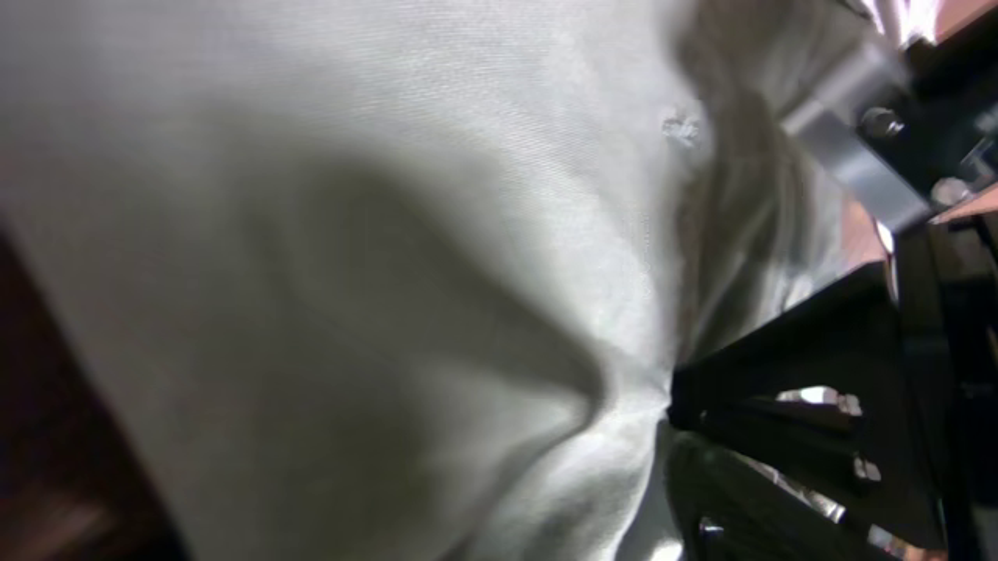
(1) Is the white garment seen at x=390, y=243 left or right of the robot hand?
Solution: left
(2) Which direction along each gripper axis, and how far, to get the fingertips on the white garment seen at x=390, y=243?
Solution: left by 2.4 cm, up by 2.9 cm, forward by 3.6 cm
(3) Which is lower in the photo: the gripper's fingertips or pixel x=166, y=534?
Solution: pixel x=166, y=534
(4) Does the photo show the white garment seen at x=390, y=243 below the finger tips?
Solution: no
